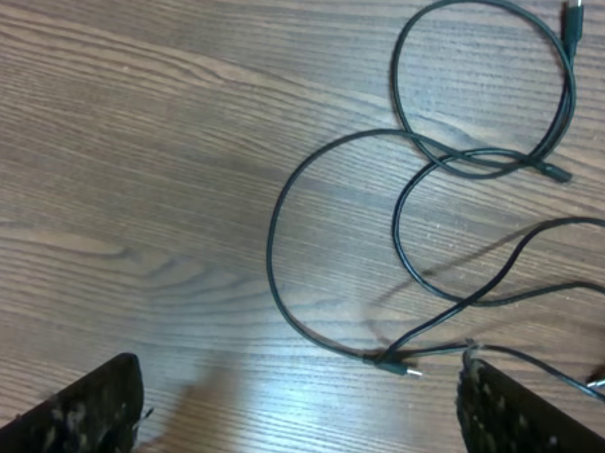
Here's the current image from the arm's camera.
the spot at pixel (564, 251) depth estimate ... 35.7 cm
the spot at pixel (347, 263) depth (from camera) ... 36.0 cm
depth of the spot at pixel (123, 30) ... 32.8 cm
estimated depth of the spot at pixel (118, 166) ... 34.7 cm
the spot at pixel (382, 266) z distance from camera ... 36.1 cm
